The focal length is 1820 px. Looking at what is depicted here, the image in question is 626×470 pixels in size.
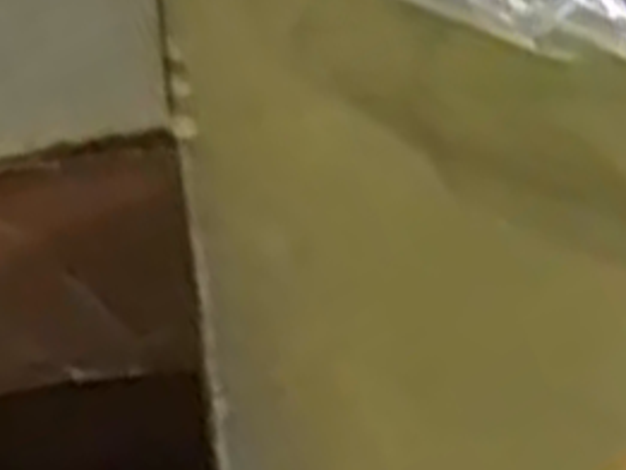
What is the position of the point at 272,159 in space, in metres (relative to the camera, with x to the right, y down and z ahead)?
(-0.009, -0.016, 0.383)

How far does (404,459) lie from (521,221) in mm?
65

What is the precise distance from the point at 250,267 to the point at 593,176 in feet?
0.25

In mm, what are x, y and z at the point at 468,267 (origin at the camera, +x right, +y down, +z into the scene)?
(31, 6, 363)

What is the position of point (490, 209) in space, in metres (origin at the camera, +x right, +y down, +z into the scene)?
(0.037, -0.005, 0.378)

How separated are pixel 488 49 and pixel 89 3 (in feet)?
3.92

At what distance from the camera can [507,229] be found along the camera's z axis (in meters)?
0.37

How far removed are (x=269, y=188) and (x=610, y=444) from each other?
0.293ft

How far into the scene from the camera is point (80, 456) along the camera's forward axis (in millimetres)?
1110

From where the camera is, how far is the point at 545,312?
0.36m

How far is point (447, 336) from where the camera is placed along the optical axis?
351mm

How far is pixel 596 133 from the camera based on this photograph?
395mm

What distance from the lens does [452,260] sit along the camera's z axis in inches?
14.33

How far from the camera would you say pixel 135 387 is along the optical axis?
1.06m

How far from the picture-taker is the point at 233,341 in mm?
354

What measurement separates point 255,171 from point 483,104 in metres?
0.06

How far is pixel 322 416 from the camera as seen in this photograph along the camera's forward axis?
1.113 ft

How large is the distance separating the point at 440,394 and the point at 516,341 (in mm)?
20
